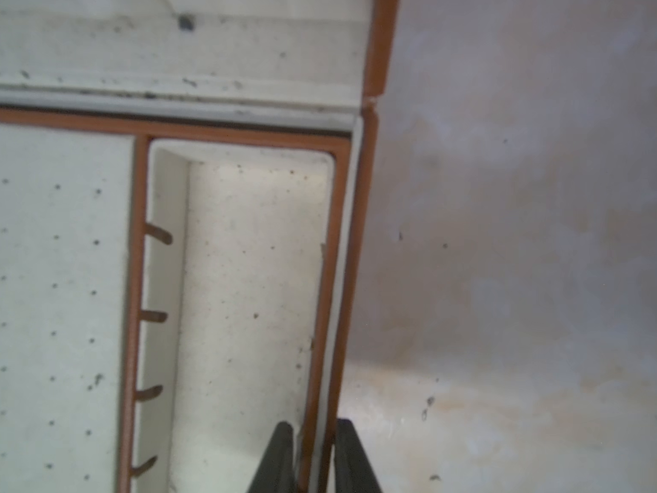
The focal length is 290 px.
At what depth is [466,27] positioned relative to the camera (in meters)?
0.127

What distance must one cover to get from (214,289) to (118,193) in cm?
4.7

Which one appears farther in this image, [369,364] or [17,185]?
[369,364]

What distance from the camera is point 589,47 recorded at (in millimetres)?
124

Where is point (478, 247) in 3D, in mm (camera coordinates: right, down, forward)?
(65, 1, 130)

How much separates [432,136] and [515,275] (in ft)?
0.218

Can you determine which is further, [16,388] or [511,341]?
[511,341]

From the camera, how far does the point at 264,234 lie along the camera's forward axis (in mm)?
116

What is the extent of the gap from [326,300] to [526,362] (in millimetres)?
103

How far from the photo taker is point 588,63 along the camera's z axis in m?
0.124

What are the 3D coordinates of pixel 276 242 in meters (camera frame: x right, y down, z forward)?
(-0.022, -0.001, 0.118)

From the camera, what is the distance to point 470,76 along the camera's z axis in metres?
0.128

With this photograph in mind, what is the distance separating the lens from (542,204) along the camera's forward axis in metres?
0.127

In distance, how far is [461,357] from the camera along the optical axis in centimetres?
13.2

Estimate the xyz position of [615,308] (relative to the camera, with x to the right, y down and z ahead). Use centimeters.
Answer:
(11.9, 2.4, 12.6)

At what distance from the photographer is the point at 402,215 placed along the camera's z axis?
0.431 feet

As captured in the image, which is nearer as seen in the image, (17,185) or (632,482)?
(17,185)

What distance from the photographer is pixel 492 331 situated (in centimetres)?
13.0

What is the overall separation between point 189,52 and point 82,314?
0.082 meters

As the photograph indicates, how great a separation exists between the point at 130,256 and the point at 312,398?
0.231ft

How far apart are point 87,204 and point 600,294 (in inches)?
7.69
